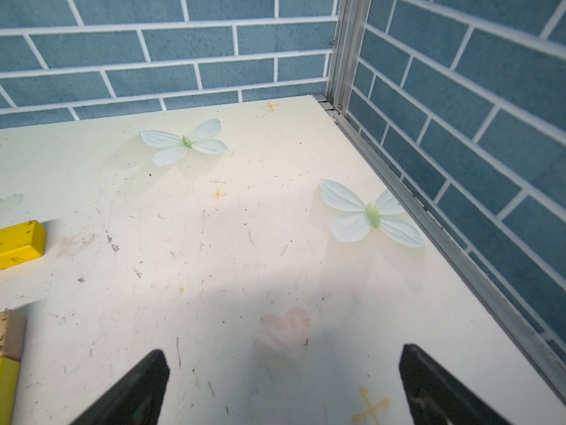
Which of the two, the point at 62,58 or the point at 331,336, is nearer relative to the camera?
the point at 331,336

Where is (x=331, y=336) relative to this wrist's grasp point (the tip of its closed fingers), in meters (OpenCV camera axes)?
(0.036, 0.029, 0.075)

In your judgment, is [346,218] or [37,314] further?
[346,218]

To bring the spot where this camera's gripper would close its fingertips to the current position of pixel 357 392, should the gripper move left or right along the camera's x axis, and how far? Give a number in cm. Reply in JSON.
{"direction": "right", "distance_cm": 4.8}

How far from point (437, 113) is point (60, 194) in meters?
0.413

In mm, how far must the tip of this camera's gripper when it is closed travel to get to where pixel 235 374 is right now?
77

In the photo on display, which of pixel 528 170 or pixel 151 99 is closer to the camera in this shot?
pixel 528 170

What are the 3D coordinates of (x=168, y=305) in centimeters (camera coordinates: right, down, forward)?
(-8.6, 6.5, 17.5)

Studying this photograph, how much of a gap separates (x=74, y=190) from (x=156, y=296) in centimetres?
16.2

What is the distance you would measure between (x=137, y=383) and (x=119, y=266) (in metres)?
0.150

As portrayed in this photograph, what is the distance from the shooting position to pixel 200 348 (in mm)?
158

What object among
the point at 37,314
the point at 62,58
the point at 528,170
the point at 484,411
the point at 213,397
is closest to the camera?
the point at 484,411

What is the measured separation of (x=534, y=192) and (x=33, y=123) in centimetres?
59.9

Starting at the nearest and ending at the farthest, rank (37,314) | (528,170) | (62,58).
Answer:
(37,314)
(528,170)
(62,58)

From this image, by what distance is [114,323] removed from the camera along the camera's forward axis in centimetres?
16.4

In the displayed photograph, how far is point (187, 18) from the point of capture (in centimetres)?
31.6

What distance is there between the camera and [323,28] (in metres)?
0.371

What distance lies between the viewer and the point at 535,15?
0.609 feet

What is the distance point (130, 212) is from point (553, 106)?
0.362m

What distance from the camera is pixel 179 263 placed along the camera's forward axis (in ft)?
0.653

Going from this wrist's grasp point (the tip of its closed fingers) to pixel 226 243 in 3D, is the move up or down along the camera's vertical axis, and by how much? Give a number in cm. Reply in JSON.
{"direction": "up", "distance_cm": 2.7}

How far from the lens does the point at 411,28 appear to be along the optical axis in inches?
11.42

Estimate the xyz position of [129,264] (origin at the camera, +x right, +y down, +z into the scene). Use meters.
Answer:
(-0.129, 0.041, 0.196)

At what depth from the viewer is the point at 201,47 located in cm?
34.2

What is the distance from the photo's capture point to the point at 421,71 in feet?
0.932

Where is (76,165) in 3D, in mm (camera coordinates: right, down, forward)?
(-242, -51, 275)

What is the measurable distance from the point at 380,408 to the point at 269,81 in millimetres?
407
